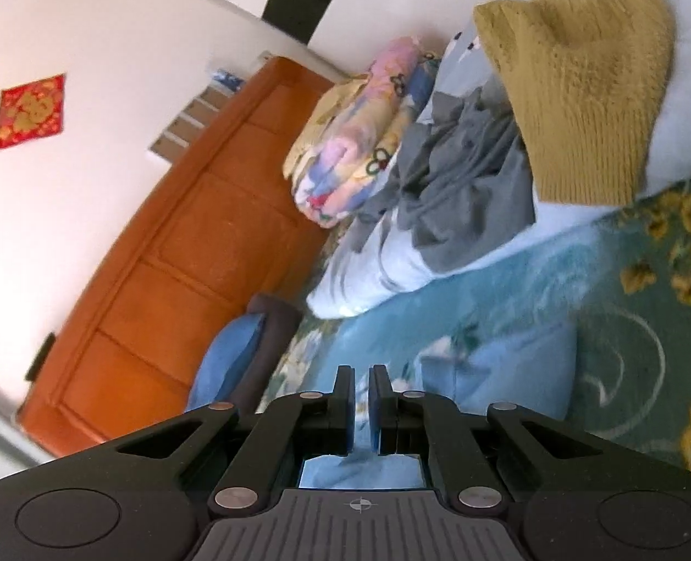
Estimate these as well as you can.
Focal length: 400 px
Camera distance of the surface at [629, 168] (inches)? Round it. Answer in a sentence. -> Judging by eye, the surface at [629, 168] is 9 inches from the camera.
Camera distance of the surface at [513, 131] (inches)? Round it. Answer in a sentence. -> The range from the camera to the surface at [513, 131] is 14 inches.
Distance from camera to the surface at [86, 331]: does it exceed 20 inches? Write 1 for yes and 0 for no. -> 1
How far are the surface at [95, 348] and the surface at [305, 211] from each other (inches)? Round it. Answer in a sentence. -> The estimated distance from the surface at [305, 211] to the surface at [95, 348] is 32 inches.
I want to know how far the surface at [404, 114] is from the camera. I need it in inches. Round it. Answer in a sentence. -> The surface at [404, 114] is at a depth of 45 inches.
